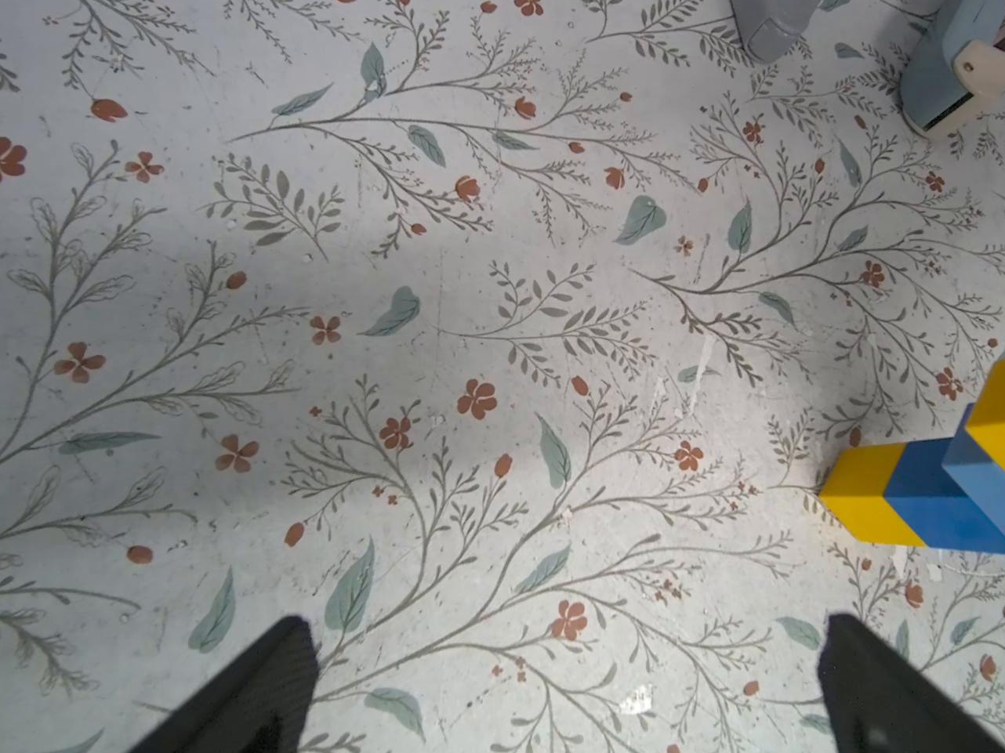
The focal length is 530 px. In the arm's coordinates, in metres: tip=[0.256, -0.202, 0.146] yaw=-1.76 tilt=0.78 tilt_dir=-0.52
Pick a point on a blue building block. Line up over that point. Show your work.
Blue building block: at (933, 504)
Going straight down, the gripper lands at: (465, 558)
Gap right in the picture ≈ 0.182 m
Gap up in the picture ≈ 0.019 m
Picture right, in the arm's axes = (cos(yaw), sin(yaw)) = (cos(-1.76), sin(-1.76)) = (-0.188, -0.982)
Picture up, in the arm's axes = (-sin(yaw), cos(yaw)) = (0.982, -0.188)
Move = gap right × picture right + gap up × picture up = 0.182 × (-0.188, -0.982) + 0.019 × (0.982, -0.188) = (-0.016, -0.182) m
New position = tip + move = (0.256, -0.202) + (-0.016, -0.182) = (0.240, -0.384) m
Distance to move = √((-0.016)² + (-0.182)²) = 0.183 m
Lined up to begin with (within 0.02 m)? 0.183 ≥ 0.02, so no
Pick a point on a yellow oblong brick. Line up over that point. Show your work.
Yellow oblong brick: at (854, 501)
Going straight down, the gripper lands at: (465, 558)
Gap right in the picture ≈ 0.179 m
Gap up in the picture ≈ 0.020 m
Picture right, in the arm's axes = (cos(yaw), sin(yaw)) = (cos(-1.76), sin(-1.76)) = (-0.188, -0.982)
Picture up, in the arm's axes = (-sin(yaw), cos(yaw)) = (0.982, -0.188)
Move = gap right × picture right + gap up × picture up = 0.179 × (-0.188, -0.982) + 0.020 × (0.982, -0.188) = (-0.014, -0.180) m
New position = tip + move = (0.256, -0.202) + (-0.014, -0.180) = (0.242, -0.382) m
Distance to move = √((-0.014)² + (-0.180)²) = 0.181 m
Lined up to begin with (within 0.02 m)? 0.181 ≥ 0.02, so no
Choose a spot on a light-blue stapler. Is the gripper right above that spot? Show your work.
Light-blue stapler: at (985, 37)
Going straight down, the gripper lands at: (465, 558)
Gap right in the picture ≈ 0.307 m
Gap up in the picture ≈ 0.284 m
Picture right, in the arm's axes = (cos(yaw), sin(yaw)) = (cos(-1.76), sin(-1.76)) = (-0.188, -0.982)
Picture up, in the arm's axes = (-sin(yaw), cos(yaw)) = (0.982, -0.188)
Move = gap right × picture right + gap up × picture up = 0.307 × (-0.188, -0.982) + 0.284 × (0.982, -0.188) = (0.221, -0.355) m
New position = tip + move = (0.256, -0.202) + (0.221, -0.355) = (0.477, -0.557) m
Distance to move = √(0.221² + (-0.355)²) = 0.418 m
Lined up (within 0.02 m)? 0.418 ≥ 0.02, so no
